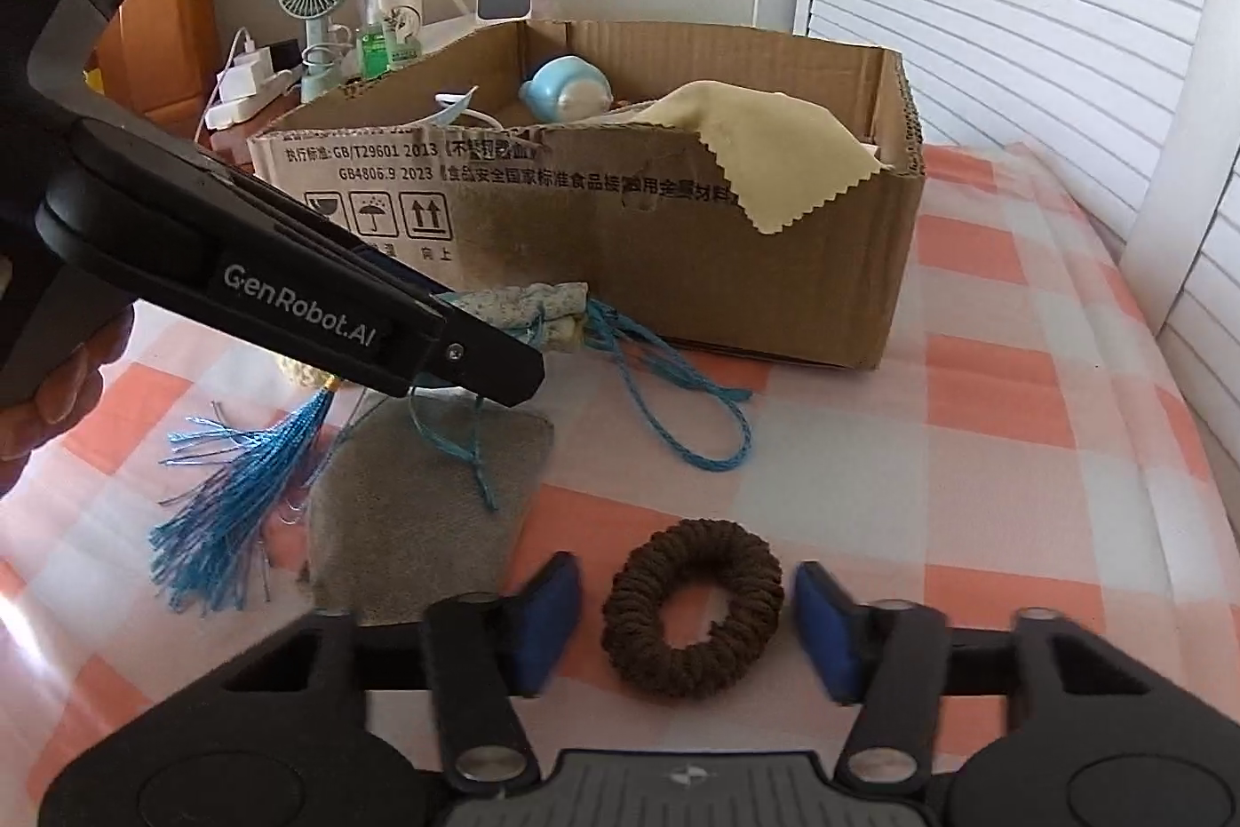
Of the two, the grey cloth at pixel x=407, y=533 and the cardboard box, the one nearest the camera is the grey cloth.
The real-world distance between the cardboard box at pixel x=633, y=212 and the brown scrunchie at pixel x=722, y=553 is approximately four inches.
